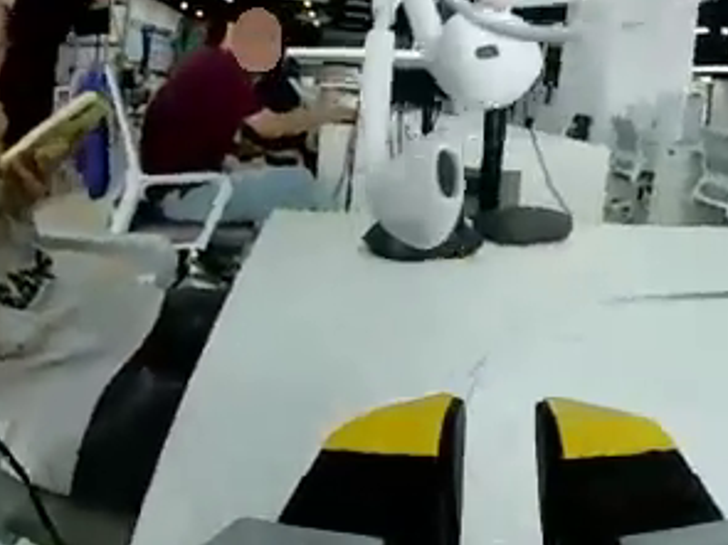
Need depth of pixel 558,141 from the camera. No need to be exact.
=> 83 in
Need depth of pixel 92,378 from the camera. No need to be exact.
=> 22 in
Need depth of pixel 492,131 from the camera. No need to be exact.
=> 31 in
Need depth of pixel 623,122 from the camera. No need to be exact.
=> 159 in
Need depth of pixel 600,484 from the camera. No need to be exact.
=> 3 in
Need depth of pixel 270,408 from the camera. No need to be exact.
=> 9 in
